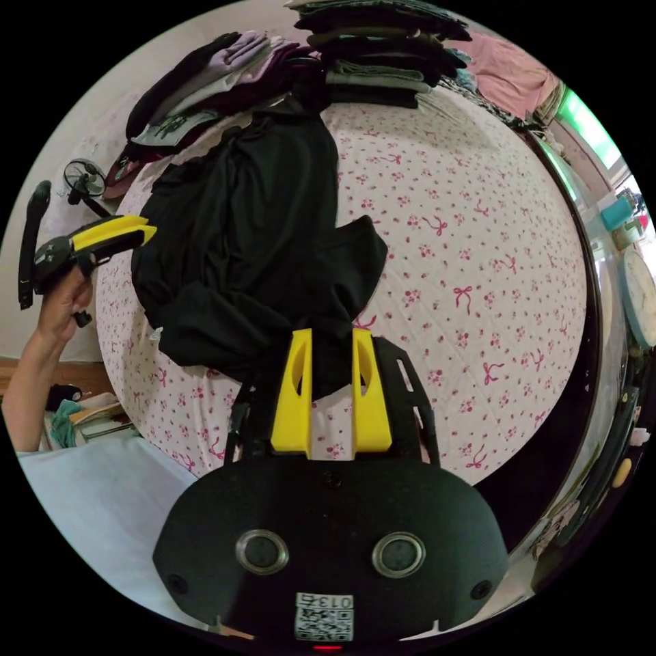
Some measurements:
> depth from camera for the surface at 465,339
16.0 centimeters
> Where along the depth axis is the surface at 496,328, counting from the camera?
15.6 centimeters
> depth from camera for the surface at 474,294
16.2 centimeters
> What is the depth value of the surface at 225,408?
18.1 centimeters
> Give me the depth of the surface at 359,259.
17.1 centimeters
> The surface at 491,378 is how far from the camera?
15.2 centimeters
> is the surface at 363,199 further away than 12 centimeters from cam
Yes
